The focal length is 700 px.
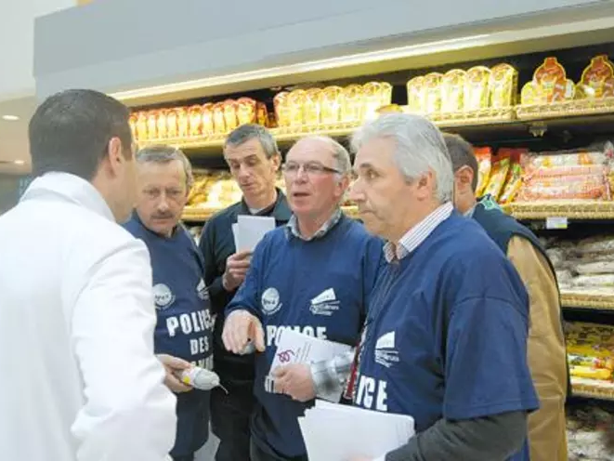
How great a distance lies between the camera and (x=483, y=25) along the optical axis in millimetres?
2893

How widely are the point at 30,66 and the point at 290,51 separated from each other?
5.07 meters

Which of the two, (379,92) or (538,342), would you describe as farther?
(379,92)

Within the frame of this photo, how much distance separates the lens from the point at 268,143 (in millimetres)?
2999

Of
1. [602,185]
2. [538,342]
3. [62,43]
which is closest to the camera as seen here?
[538,342]

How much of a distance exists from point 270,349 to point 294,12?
77.0 inches

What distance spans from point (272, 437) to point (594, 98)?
6.09ft

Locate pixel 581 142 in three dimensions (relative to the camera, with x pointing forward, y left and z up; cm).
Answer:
(345, -135, 43)

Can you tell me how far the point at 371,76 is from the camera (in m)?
3.95

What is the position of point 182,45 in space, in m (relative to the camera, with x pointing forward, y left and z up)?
(4.07, 0.73, 1.09)

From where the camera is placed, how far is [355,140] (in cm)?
172

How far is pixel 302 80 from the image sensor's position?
12.9 ft

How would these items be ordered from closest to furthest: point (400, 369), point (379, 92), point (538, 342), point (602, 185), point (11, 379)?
point (11, 379) < point (400, 369) < point (538, 342) < point (602, 185) < point (379, 92)

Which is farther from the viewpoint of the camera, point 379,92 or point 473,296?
point 379,92

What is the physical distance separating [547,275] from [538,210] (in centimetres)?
95

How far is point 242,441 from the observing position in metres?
2.75

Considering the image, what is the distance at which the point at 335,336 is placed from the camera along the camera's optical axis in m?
2.15

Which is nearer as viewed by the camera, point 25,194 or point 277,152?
point 25,194

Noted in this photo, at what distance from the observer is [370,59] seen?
341 centimetres

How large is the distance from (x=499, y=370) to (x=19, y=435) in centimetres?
89

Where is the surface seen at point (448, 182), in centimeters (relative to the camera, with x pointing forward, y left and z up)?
(159, -32, 11)

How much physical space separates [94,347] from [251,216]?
1719 mm

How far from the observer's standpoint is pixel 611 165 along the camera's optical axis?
2991 mm
